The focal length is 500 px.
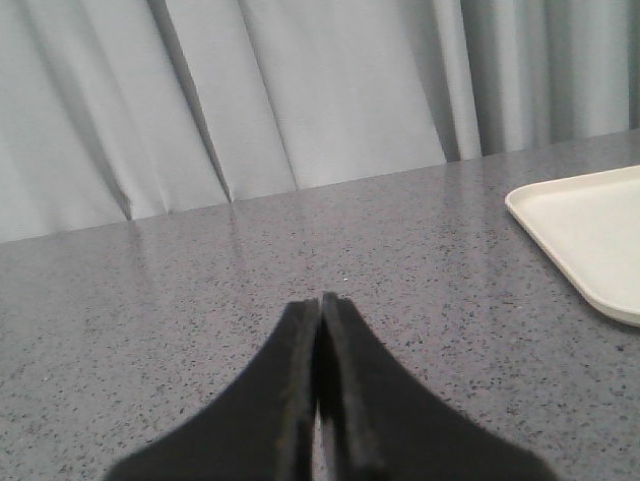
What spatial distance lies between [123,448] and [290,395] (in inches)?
8.45

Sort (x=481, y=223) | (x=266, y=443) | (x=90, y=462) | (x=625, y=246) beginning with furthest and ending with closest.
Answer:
1. (x=481, y=223)
2. (x=625, y=246)
3. (x=90, y=462)
4. (x=266, y=443)

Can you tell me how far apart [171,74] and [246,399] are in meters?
0.584

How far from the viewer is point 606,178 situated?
0.430 metres

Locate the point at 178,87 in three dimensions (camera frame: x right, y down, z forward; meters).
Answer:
(-0.171, -0.184, 0.597)

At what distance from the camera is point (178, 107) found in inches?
23.59

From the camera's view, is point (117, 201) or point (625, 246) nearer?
point (625, 246)

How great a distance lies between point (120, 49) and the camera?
572mm

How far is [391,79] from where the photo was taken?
0.583 m

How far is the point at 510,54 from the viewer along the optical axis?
580 millimetres

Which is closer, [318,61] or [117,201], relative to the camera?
[318,61]

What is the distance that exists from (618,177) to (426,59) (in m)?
0.263

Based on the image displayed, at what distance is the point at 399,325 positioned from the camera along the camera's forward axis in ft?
0.995

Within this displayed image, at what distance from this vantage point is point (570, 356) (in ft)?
0.815

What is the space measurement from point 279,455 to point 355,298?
28.6 cm

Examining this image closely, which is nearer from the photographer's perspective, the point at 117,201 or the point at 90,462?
the point at 90,462

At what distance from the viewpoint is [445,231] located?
42.0 cm

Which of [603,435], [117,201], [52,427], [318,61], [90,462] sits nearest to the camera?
[603,435]

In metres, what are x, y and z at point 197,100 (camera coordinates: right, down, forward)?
(-0.150, -0.172, 0.604)

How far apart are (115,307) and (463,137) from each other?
0.440 meters

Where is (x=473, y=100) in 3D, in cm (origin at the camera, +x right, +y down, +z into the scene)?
(18.7, -17.1, 60.2)

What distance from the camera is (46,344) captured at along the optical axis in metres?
0.380

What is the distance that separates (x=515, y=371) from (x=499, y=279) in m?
0.094
